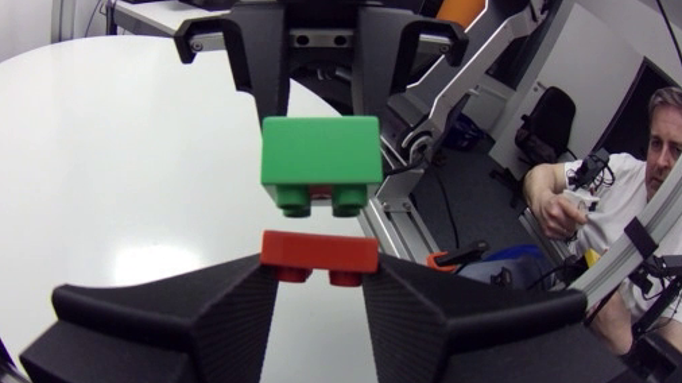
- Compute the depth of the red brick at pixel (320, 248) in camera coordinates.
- ~3.7 in
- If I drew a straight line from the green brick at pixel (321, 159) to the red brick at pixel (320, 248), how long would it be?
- ~1.2 in
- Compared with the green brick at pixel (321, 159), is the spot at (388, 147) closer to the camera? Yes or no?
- no
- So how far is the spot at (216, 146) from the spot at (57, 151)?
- ~9.8 in
